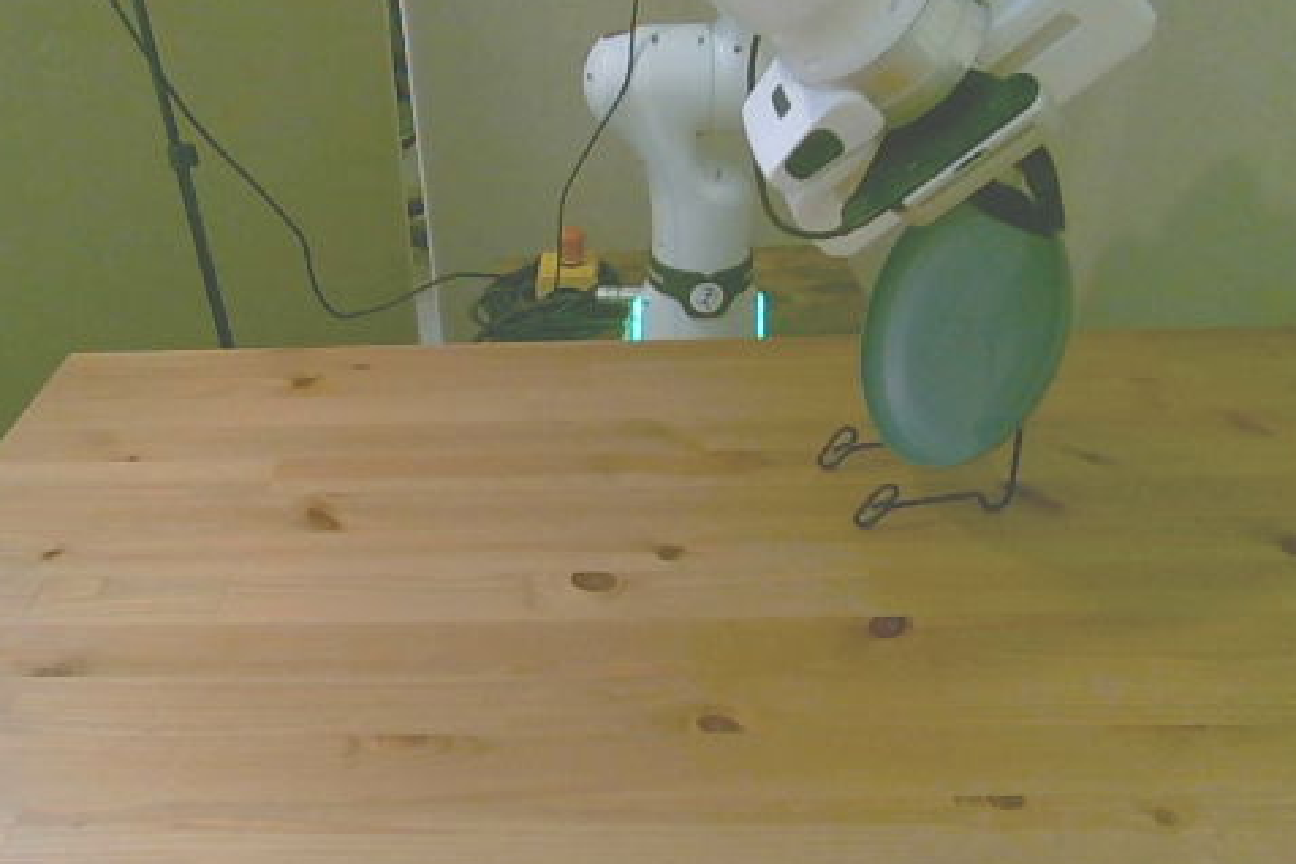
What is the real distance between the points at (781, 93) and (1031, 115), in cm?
13.1
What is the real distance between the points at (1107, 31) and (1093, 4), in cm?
2.0
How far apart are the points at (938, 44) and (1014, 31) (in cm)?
5.3
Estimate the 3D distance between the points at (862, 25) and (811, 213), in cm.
12.6
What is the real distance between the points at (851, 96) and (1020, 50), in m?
0.094
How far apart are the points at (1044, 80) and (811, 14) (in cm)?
15.3
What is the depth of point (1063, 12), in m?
0.507
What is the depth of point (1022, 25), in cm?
50.8
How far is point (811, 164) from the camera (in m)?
0.543
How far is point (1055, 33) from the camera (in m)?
0.516
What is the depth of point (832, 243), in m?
0.607
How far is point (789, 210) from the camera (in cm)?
57.7
